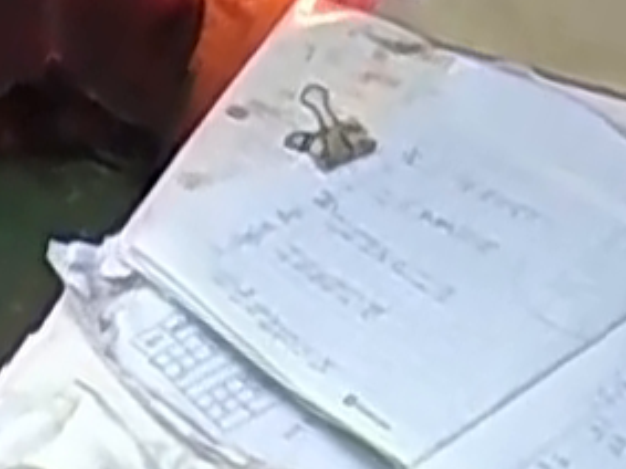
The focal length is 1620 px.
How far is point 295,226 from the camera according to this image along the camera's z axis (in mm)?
695

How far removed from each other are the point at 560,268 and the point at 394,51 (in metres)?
0.183

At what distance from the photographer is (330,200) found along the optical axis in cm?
71.2

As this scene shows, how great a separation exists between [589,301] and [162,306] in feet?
0.587

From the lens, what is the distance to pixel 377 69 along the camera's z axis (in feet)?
2.702

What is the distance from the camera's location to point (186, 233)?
2.239ft

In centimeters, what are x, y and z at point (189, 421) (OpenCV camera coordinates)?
(-4.7, 7.1, 61.3)

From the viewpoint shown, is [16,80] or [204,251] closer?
[204,251]

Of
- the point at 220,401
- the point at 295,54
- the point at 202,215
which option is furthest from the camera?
the point at 295,54

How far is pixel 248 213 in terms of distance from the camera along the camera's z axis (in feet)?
2.287

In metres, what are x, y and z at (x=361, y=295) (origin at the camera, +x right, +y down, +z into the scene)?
(0.020, 0.025, 0.669)

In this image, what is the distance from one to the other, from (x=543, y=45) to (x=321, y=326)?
0.886 ft

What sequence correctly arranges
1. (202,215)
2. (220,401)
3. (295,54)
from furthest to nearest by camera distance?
(295,54) > (202,215) > (220,401)

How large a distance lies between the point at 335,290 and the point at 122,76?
0.746ft

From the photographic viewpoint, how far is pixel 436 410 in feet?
1.992

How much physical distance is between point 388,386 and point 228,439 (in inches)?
2.51

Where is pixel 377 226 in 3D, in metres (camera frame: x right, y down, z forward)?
(0.028, -0.003, 0.703)

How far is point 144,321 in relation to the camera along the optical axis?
646 millimetres

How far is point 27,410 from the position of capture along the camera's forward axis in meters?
0.561

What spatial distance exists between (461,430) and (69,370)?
15.0 cm

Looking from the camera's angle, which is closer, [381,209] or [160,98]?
[381,209]

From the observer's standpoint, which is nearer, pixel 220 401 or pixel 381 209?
pixel 220 401

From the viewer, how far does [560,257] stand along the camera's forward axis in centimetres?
70.7
